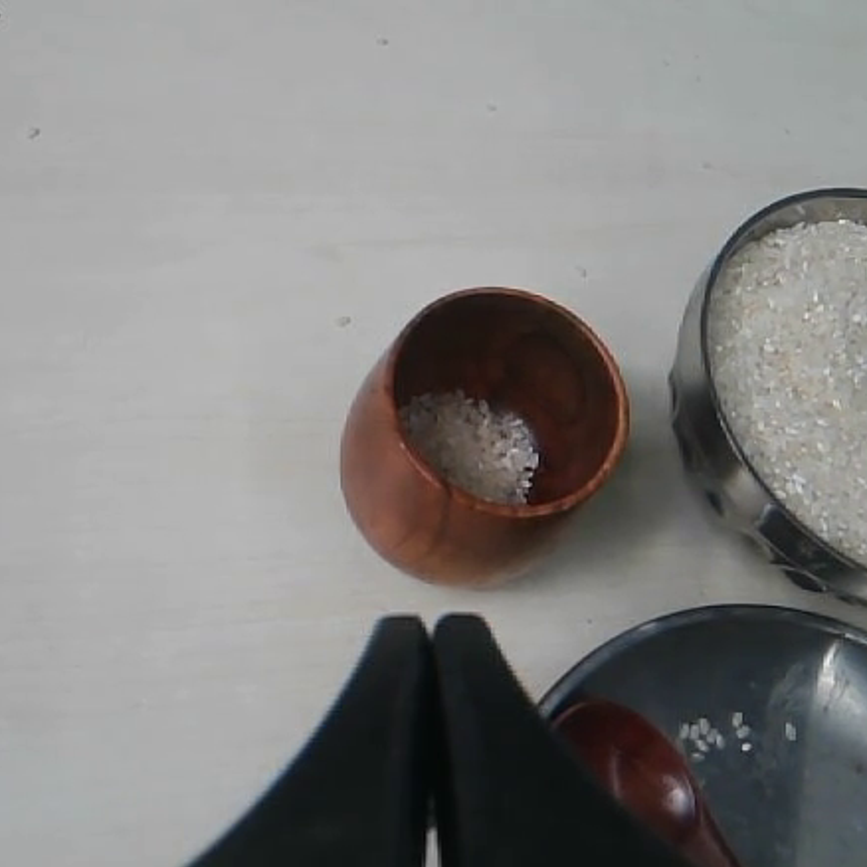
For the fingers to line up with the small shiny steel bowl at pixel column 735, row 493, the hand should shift 9.0 cm right.
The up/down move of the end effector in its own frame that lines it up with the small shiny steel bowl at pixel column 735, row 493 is 4.5 cm down.
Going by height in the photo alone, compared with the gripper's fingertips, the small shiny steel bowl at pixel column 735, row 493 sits higher.
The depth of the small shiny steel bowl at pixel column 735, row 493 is 28.3 cm.
